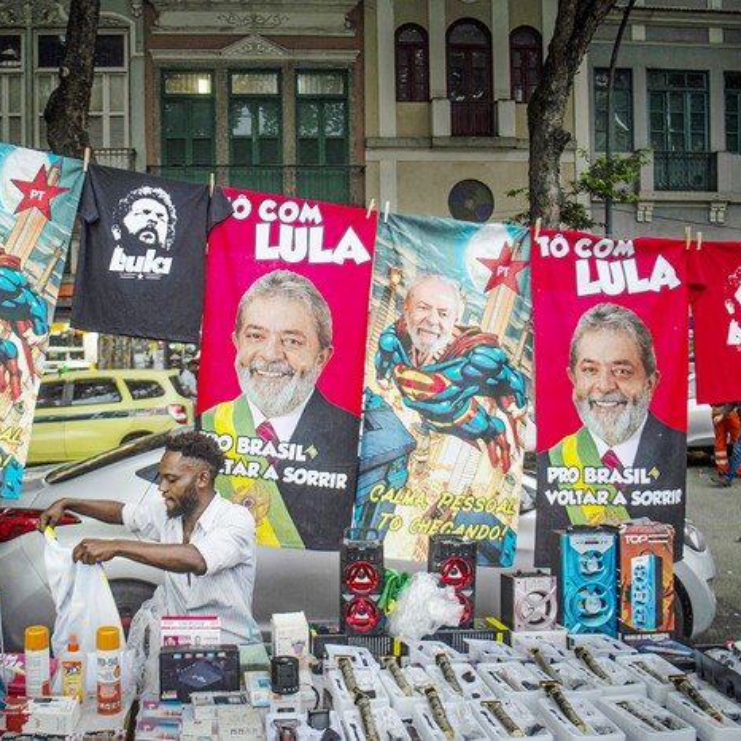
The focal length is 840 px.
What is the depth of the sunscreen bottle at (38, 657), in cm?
345.5
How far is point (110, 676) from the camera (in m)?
3.40
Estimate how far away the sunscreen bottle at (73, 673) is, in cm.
344.3
